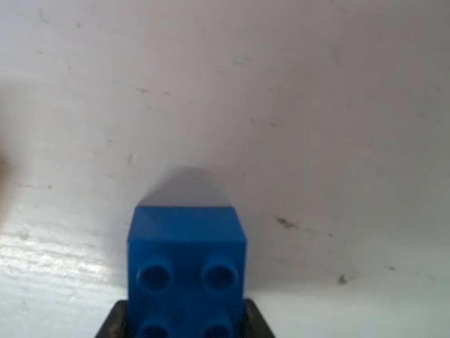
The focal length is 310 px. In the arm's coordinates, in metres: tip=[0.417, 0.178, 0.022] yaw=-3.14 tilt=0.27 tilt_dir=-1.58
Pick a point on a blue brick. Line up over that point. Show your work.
Blue brick: pixel (188, 245)
Going straight down, the gripper lands at: (186, 316)
Error right in the image ≈ 0.000 m
Error up in the image ≈ 0.028 m
Image right, in the arm's axes = (cos(yaw), sin(yaw)) = (cos(-3.14), sin(-3.14)) = (-1.000, -0.002)
Image up, in the arm's axes = (-sin(yaw), cos(yaw)) = (0.002, -1.000)
Move = error right * image right + error up * image up = 0.000 * (-1.000, -0.002) + 0.028 * (0.002, -1.000) = (0.000, -0.028) m
Goal = tip + move = (0.417, 0.178) + (0.000, -0.028) = (0.417, 0.150) m
Length of the move = sqrt(0.000^2 + (-0.028)^2) = 0.028 m
Already lined up (within 0.02 m)? 0.028 >= 0.02, so no
